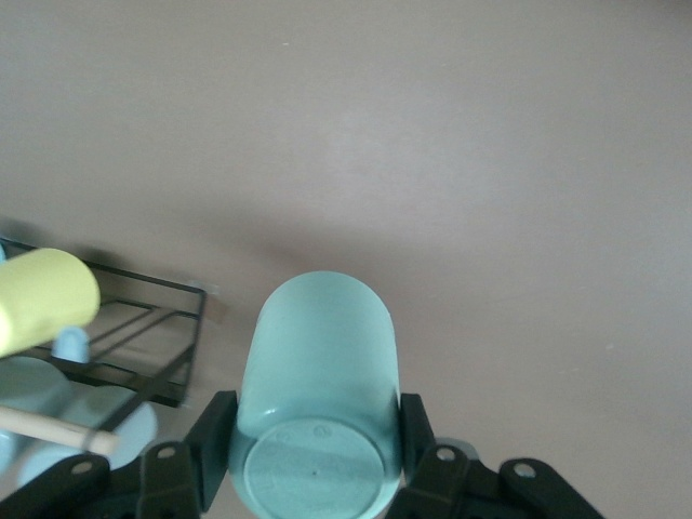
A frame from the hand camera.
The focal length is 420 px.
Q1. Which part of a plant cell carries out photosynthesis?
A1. The chloroplast

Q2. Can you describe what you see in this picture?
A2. A black gripper holds a light teal cup upside down or tilted near a plain greyish surface, with a black wire rack holding yellow and pale blue items on the left.

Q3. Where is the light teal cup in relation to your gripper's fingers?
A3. Between the two fingers

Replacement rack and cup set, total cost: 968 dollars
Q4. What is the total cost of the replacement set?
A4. The total cost is 968 dollars.

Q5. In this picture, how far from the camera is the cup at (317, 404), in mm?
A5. 130 mm

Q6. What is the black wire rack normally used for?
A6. Holding or drying dishes

